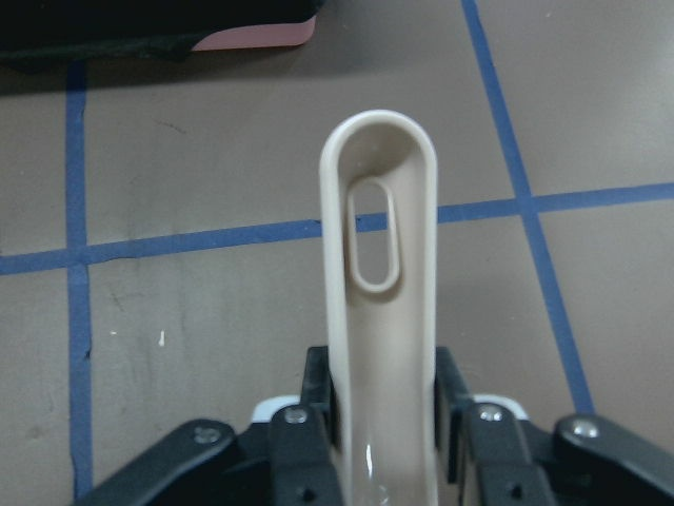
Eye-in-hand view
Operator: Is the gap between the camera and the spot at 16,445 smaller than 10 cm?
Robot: no
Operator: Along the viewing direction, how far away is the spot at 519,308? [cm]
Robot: 25.5 cm from the camera.
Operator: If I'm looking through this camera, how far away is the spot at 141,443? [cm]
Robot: Looks like 22.5 cm.
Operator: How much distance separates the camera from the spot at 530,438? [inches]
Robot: I'd estimate 4.2 in.
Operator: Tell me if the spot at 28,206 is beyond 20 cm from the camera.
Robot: yes
